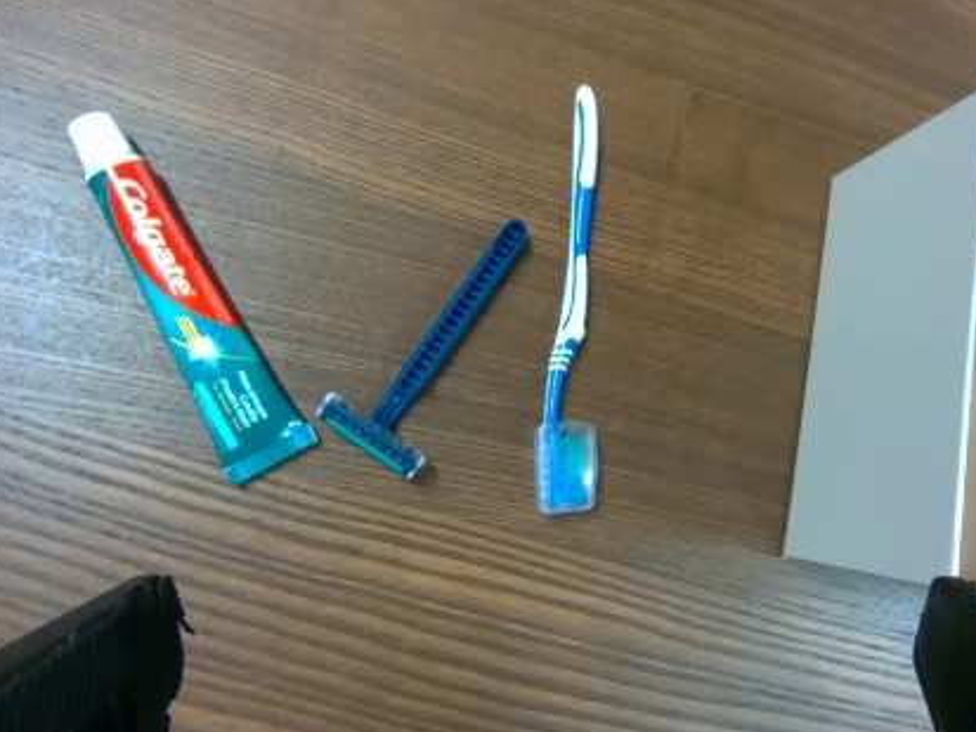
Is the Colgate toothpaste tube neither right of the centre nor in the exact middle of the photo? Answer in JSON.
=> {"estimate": "yes"}
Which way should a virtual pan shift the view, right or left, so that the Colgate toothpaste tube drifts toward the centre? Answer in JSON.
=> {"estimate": "left"}
